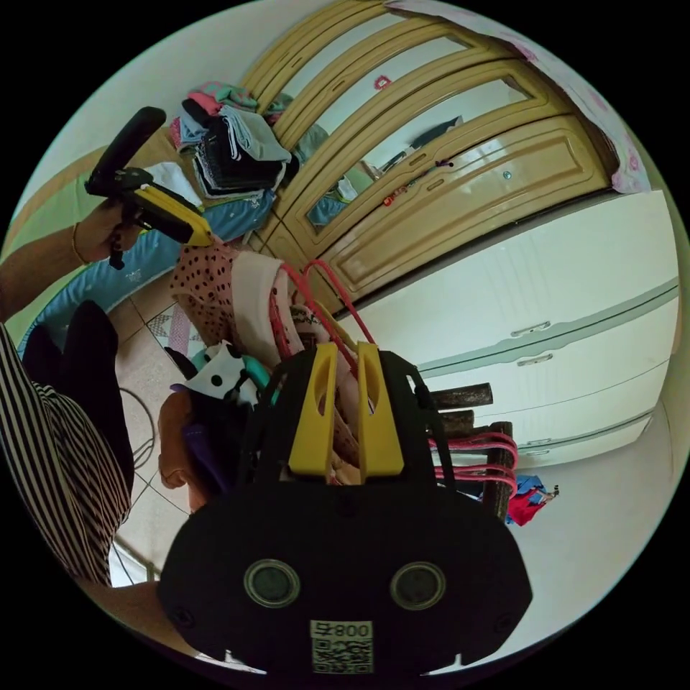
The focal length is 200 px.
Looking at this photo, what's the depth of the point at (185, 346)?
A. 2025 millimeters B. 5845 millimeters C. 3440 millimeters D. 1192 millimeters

D.

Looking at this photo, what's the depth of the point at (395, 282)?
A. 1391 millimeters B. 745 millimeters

A.

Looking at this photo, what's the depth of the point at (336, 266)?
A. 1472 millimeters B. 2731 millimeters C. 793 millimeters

A.

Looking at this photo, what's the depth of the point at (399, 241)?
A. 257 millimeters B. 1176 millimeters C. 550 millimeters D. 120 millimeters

B.

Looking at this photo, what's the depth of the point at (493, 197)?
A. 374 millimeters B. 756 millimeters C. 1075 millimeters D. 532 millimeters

B.

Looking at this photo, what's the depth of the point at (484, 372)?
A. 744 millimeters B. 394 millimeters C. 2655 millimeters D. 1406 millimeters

D.

